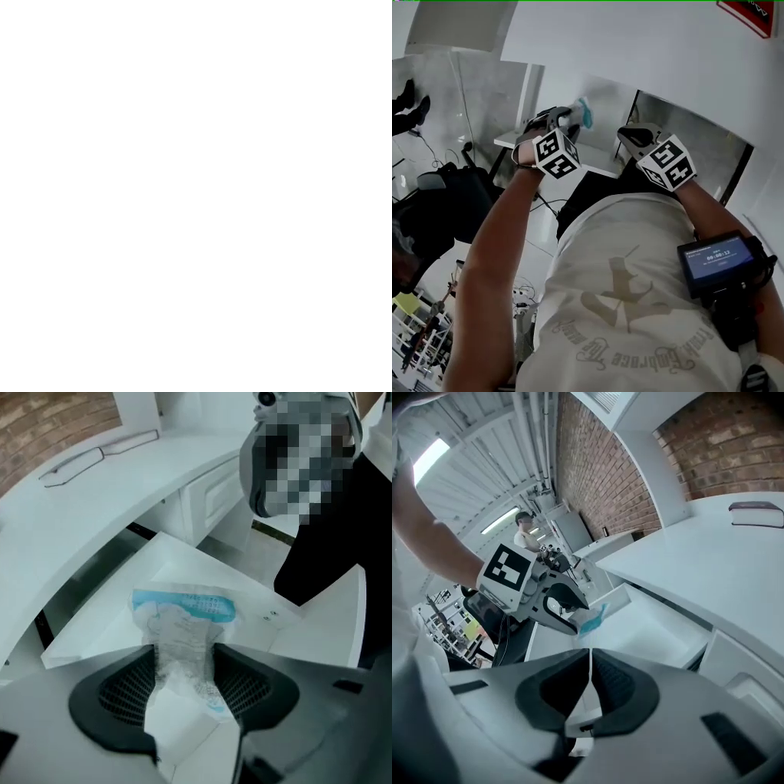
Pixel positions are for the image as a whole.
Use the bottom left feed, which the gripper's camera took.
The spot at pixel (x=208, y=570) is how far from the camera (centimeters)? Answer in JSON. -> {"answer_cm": 24.9}
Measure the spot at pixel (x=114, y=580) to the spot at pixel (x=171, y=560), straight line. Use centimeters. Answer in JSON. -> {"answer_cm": 11.9}
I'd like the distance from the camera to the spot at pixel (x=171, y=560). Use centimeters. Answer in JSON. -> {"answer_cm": 29.0}
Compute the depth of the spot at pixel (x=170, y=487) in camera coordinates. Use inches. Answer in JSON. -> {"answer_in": 6.3}
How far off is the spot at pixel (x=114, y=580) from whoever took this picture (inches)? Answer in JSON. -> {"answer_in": 9.5}
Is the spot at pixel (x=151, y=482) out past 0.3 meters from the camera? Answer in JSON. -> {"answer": false}
